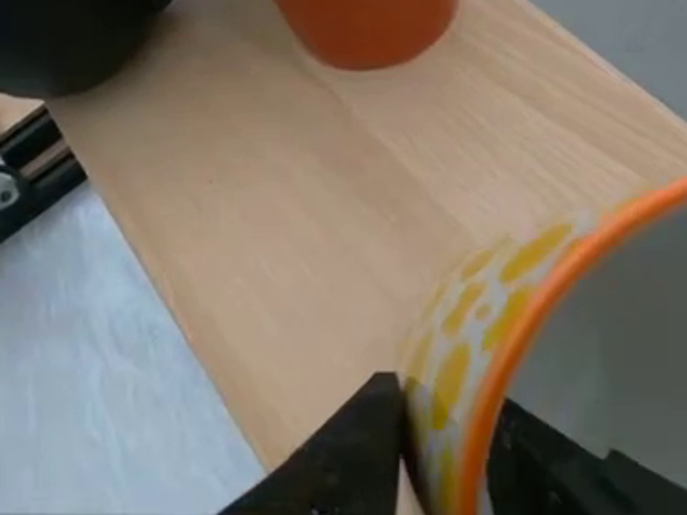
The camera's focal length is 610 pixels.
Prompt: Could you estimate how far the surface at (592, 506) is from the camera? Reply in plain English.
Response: I'd estimate 2.3 inches.

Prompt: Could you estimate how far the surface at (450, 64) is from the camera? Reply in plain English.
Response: I'd estimate 9.9 inches.

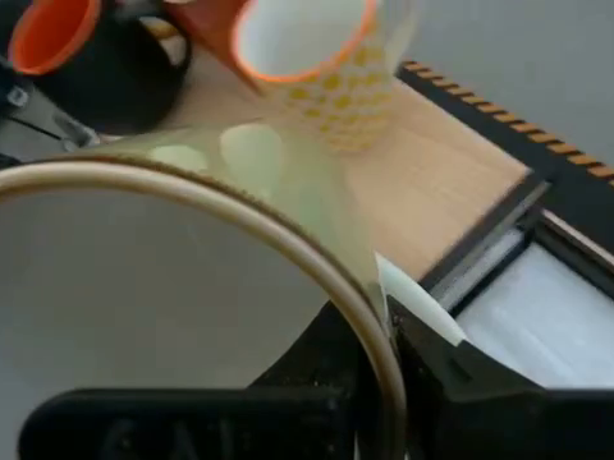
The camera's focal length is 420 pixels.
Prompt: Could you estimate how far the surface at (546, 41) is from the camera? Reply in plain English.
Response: I'd estimate 51.7 inches.

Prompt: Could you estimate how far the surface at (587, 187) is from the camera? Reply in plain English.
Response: I'd estimate 43.1 inches.

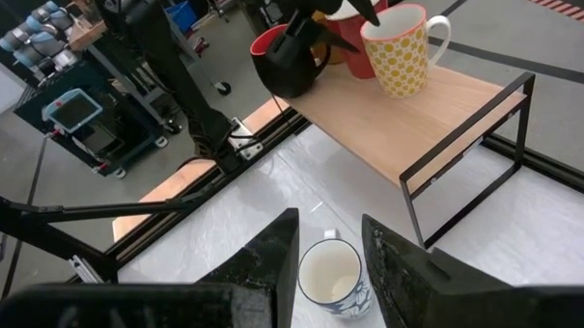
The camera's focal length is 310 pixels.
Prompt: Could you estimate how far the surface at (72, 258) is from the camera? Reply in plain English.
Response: I'd estimate 25.1 inches.

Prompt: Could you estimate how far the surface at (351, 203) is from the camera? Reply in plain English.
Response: I'd estimate 22.3 inches.

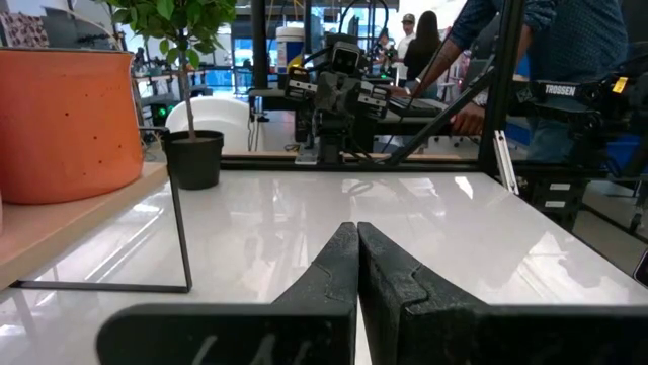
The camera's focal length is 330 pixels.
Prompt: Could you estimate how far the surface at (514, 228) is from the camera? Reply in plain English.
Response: I'd estimate 20.2 inches.

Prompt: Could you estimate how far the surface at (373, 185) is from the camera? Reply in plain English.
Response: I'd estimate 27.5 inches.

